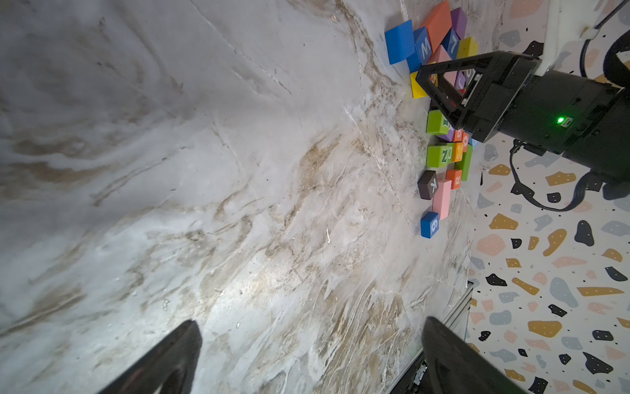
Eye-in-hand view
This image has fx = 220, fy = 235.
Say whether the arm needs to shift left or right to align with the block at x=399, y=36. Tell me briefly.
Right.

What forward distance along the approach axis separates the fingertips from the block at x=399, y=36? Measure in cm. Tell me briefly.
About 20.5 centimeters, forward only.

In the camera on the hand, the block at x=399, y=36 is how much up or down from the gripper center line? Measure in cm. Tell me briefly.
12.9 centimeters up in the wrist view.

